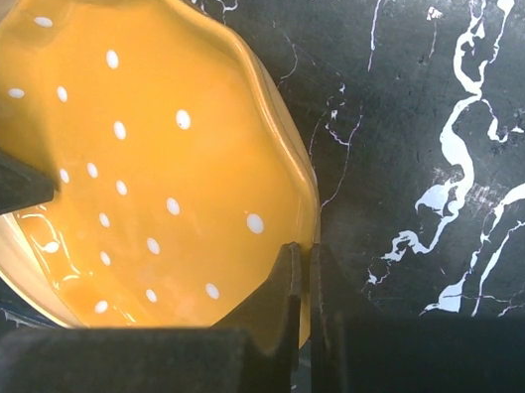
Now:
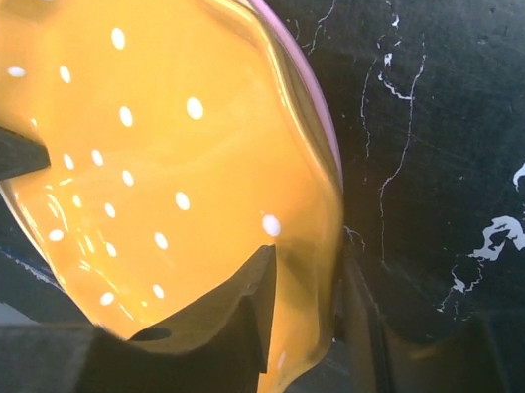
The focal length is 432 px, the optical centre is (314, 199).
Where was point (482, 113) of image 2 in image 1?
[398, 160]
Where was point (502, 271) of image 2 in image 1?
[403, 268]
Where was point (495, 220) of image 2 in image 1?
[401, 233]
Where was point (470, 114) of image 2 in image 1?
[390, 160]
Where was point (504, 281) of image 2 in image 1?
[404, 275]
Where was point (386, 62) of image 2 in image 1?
[332, 116]
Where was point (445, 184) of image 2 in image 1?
[368, 207]
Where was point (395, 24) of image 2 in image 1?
[342, 90]
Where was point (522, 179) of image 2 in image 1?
[420, 205]
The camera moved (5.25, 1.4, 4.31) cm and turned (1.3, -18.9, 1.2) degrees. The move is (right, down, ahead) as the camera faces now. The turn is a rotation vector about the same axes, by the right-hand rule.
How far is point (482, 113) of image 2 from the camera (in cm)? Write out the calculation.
Same point in image 1: (398, 160)
Lens distortion: small
With the camera's turn undone = (398, 160) rotated by (-1.3, 18.9, -1.2) degrees = (561, 162)
Disparity in x = 561 - 482 = 79 px
Pixels from centre = 561 - 314 = 247 px
Depth = (focal length × move right - pixels from centre × move ahead) / disparity = (432 × 5.25 - 247 × 4.31) / 79 = (2268 - 1064.57) / 79 = 1203.43 / 79 = 15.2 cm
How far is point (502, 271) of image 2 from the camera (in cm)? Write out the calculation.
Same point in image 1: (403, 268)
Lens distortion: small
With the camera's turn undone = (403, 268) rotated by (-1.3, 18.9, -1.2) degrees = (572, 285)
Disparity in x = 572 - 502 = 70 px
Pixels from centre = 572 - 314 = 258 px
Depth = (focal length × move right - pixels from centre × move ahead) / disparity = (432 × 5.25 - 258 × 4.31) / 70 = (2268 - 1111.98) / 70 = 1156.02 / 70 = 16.5 cm
